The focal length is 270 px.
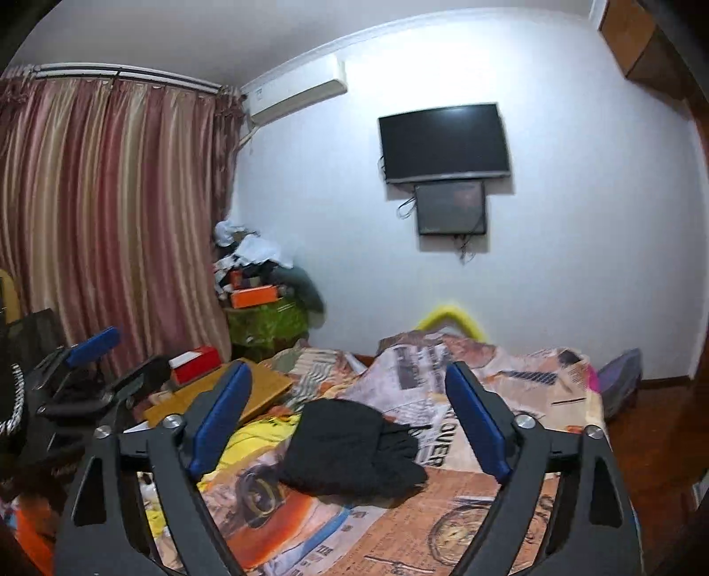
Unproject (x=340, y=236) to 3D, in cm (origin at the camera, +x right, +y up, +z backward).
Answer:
(-3.1, 37.4, -175.9)

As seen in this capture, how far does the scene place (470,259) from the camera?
1.402 meters

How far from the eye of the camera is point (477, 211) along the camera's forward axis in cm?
126.2

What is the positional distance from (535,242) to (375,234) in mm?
959

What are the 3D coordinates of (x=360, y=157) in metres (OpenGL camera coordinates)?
(0.096, 0.857, -1.571)

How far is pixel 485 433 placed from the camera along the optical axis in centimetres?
7.8

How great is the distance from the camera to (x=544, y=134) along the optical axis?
1003 millimetres

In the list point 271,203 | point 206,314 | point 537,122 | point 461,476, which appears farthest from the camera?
point 271,203

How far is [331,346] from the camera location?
1980 millimetres

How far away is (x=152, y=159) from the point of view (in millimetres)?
1342

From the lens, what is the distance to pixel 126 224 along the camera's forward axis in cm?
122.4

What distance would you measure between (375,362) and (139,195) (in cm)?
169.1

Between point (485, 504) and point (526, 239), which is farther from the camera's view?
point (526, 239)

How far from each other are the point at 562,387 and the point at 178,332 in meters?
1.998

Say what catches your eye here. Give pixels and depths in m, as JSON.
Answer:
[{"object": "red box", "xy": [195, 359], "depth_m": 1.097}, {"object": "wooden board", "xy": [263, 384], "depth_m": 0.919}]

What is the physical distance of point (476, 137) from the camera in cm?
116.3

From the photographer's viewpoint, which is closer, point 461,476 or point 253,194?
point 461,476

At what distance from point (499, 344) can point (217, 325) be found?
1.825m
